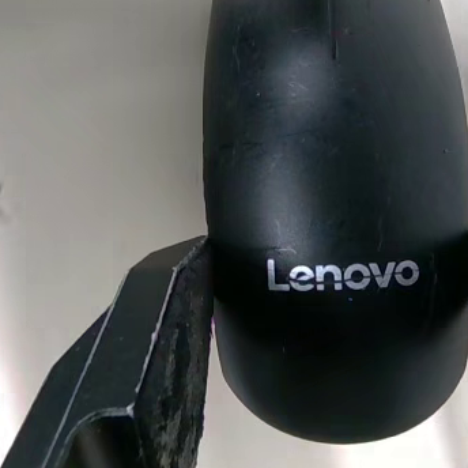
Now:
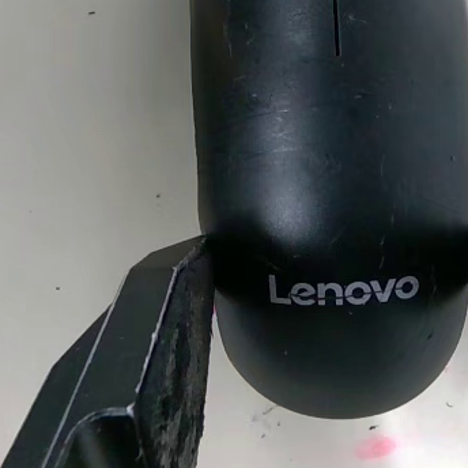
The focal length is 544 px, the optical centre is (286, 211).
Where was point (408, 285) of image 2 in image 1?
moved
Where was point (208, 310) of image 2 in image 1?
on the gripper
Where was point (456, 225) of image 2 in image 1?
on the gripper
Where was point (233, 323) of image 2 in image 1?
on the gripper
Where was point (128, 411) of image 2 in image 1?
on the gripper
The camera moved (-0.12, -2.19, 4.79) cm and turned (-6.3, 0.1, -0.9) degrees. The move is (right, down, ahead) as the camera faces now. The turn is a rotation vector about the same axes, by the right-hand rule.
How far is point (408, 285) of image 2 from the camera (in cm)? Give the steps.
Same point in image 1: it moved, so can't triangulate
Depth by eye: about 8.9 cm
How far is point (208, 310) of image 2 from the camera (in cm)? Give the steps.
Same point in image 1: it moves with the camera, so can't triangulate
Depth by eye: about 8.9 cm
